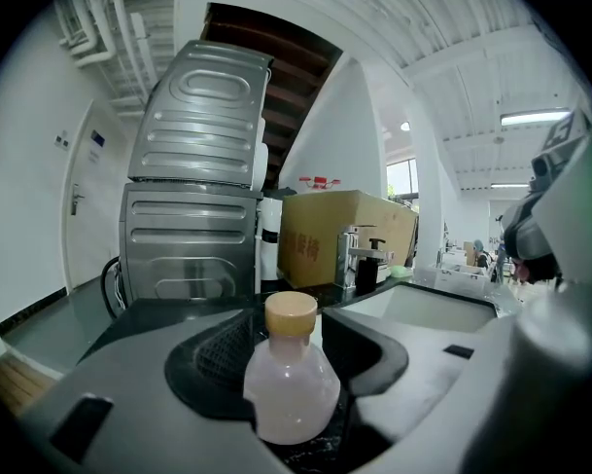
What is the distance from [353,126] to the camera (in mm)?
1038

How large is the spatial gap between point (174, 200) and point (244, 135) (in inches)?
14.41

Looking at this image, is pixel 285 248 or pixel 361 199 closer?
pixel 361 199

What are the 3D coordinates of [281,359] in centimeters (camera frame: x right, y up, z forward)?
(-0.8, -7.5, 7.4)

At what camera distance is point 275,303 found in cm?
8.0

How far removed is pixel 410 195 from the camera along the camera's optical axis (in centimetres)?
446.8

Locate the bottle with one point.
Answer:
[289,382]

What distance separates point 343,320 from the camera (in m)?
0.072

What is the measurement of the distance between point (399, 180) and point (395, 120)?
2375 millimetres

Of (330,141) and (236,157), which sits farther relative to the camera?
(330,141)

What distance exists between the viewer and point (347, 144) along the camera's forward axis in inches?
43.75

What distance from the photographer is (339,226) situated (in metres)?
0.486

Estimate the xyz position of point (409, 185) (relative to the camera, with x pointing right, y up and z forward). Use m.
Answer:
(4.158, 1.879, 4.481)

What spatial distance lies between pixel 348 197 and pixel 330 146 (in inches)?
44.98

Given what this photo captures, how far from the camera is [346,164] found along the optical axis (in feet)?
3.727

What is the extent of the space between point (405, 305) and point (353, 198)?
0.374 metres

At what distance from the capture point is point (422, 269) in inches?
49.05

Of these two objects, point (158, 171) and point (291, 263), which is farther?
point (291, 263)
